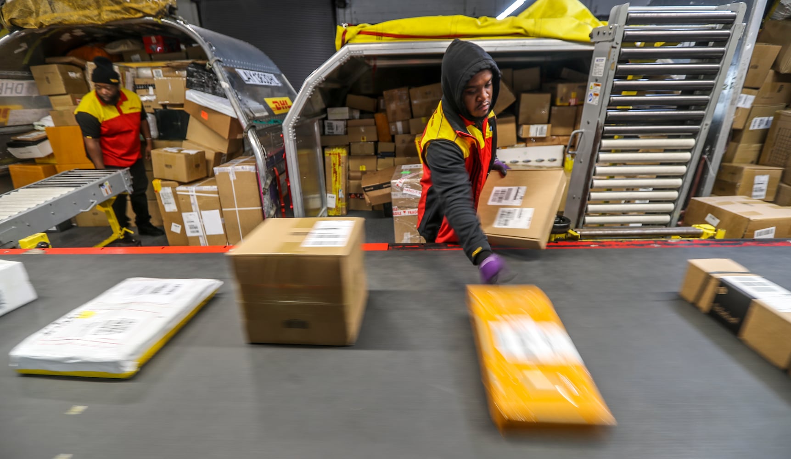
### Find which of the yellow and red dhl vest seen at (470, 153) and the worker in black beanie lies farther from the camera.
worker in black beanie

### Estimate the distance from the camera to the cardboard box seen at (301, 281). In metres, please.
0.97

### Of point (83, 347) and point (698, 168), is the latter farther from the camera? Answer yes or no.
Yes

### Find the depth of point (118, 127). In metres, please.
3.39

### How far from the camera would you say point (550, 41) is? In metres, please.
2.48

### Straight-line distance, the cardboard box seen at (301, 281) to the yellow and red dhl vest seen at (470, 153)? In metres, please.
0.93

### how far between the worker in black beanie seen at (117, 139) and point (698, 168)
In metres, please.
4.39

